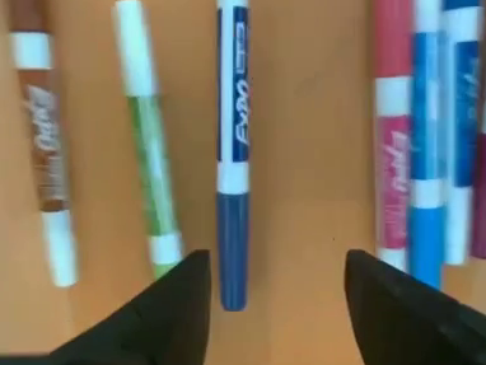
Query: Would the tool's pointing direction hit within 5 cm of the green marker seen at (x=129, y=14)?
Result: No
Query: Estimate the sideways and vertical offset of the blue-and-white marker seen at (x=463, y=13) from the gripper's line of sight. (in centimetres)
Result: That's 5.9 cm to the right and 6.7 cm up.
Query: How far ahead of the fingertips, along the approach axis, is the green marker seen at (x=129, y=14), in centimetres?
Result: Approx. 5.0 cm.
Query: Are you pointing at the blue marker seen at (x=234, y=24) closely enough that the miss is under 5.1 cm?
Result: No
Query: How far must the jaws travel forward to reach the level of the blue marker seen at (x=234, y=24), in centimetres?
Result: About 4.5 cm, forward only.
